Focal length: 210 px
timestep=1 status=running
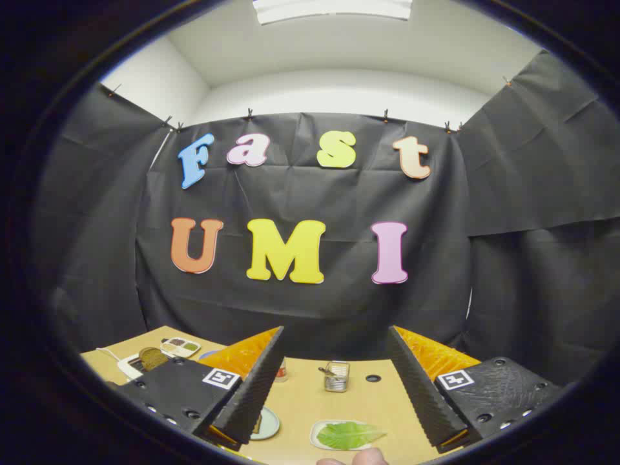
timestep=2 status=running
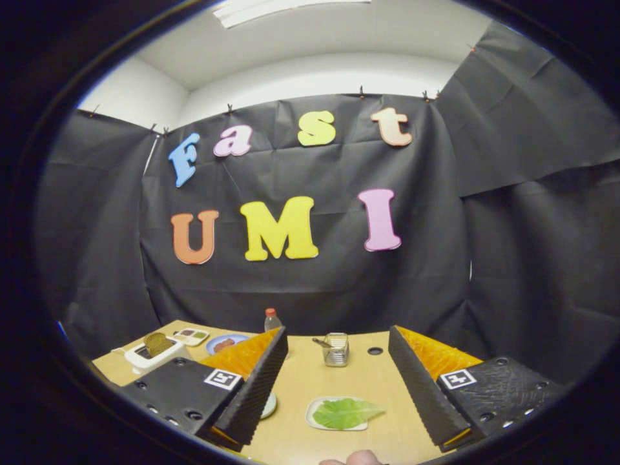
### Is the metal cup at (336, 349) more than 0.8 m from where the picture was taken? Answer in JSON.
{"result": false}

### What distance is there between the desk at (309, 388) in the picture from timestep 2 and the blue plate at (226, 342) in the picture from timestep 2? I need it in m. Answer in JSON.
{"result_m": 0.428}

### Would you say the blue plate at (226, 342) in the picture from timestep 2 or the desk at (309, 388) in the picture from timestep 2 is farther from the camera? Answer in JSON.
{"result": "blue plate"}

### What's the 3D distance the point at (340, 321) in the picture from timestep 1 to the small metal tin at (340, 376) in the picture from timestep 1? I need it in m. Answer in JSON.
{"result_m": 0.378}

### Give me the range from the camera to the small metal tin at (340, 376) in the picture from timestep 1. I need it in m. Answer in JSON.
{"result_m": 0.478}

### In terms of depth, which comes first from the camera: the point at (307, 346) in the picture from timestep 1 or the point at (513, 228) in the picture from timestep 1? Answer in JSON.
{"result": "point at (513, 228) in the picture from timestep 1"}

